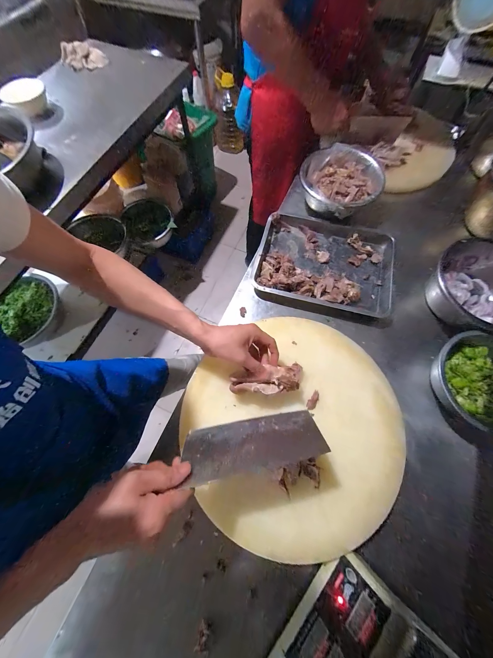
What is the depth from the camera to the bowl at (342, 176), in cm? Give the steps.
Edges: (299, 178), (385, 178)
Actual size parallel to the image plane ≈ 26.8 cm
Size in pixels = 385 - 299 = 86 px
Focal length ≈ 220 px
Distance = focal length × actual size / size in pixels = 220 × 26.8 / 86 = 68.6 cm
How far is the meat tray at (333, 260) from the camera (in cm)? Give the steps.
Edges: (259, 248), (393, 279)
Actual size parallel to the image plane ≈ 40.2 cm
Size in pixels = √((393 - 259)² + (279 - 248)²) = 138 px
Distance = focal length × actual size / size in pixels = 220 × 40.2 / 138 = 64.1 cm
